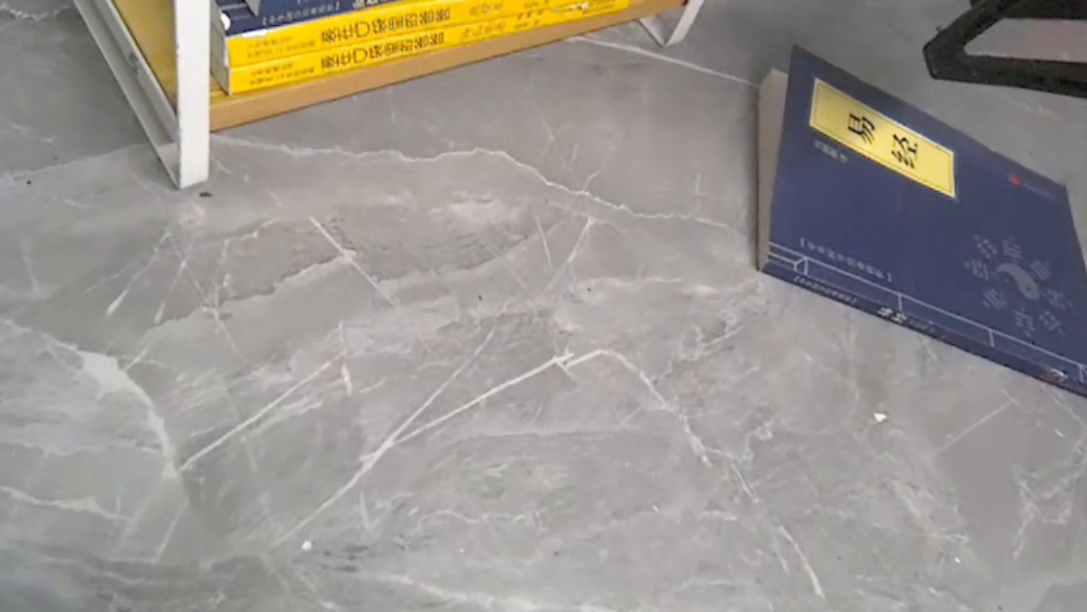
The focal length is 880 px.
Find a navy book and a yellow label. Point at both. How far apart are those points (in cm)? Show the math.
Navy book: at (923, 230), depth ≈ 45.0 cm
Yellow label: at (878, 137), depth ≈ 47.0 cm
Offset across the image ≈ 5.0 cm
Depth offset = 47.0 - 45.0 = 2.0 cm
Straight-line distance = √(offset across the image² + depth offset²) = √(5.0² + 2.0²) = 5.4 cm
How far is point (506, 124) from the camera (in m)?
0.423
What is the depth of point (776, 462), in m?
0.357
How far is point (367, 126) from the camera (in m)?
0.398
